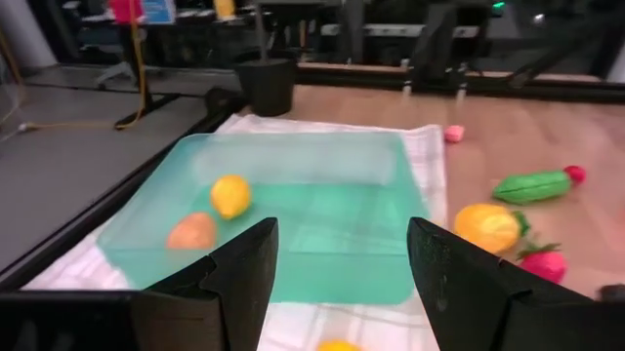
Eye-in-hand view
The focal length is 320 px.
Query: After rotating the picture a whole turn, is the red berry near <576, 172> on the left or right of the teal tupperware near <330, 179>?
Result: Right
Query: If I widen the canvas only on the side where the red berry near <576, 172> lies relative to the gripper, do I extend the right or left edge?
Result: Right
